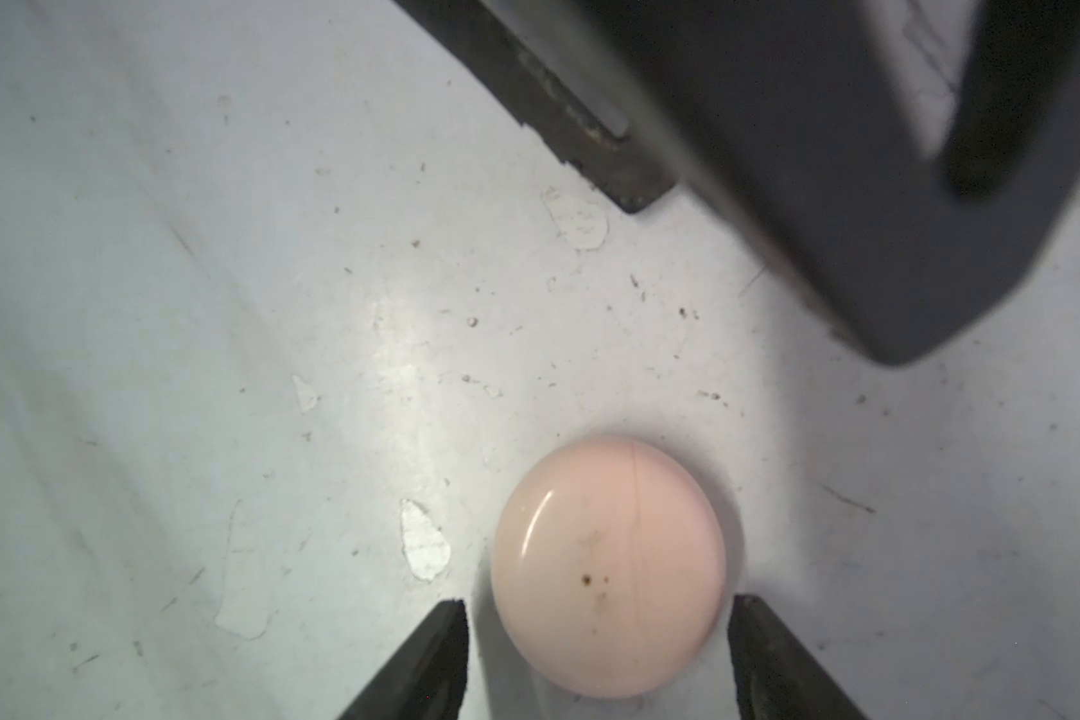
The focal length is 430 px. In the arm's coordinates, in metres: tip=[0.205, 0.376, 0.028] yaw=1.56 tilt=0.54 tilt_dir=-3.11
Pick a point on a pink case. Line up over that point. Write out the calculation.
Pink case: at (608, 566)
Spot straight below the gripper: (588, 620)
Offset right in the picture ≈ 0.004 m
Offset up in the picture ≈ 0.015 m
Picture right, in the arm's axes = (cos(yaw), sin(yaw)) = (cos(1.56), sin(1.56)) = (0.011, 1.000)
Picture up, in the arm's axes = (-sin(yaw), cos(yaw)) = (-1.000, 0.011)
Move = offset right * picture right + offset up * picture up = 0.004 * (0.011, 1.000) + 0.015 * (-1.000, 0.011) = (-0.015, 0.004) m
New position = tip + move = (0.205, 0.376) + (-0.015, 0.004) = (0.190, 0.380) m
Length of the move = sqrt((-0.015)^2 + 0.004^2) = 0.016 m
Lined up before moving (within 0.02 m)? 0.016 < 0.02, so yes
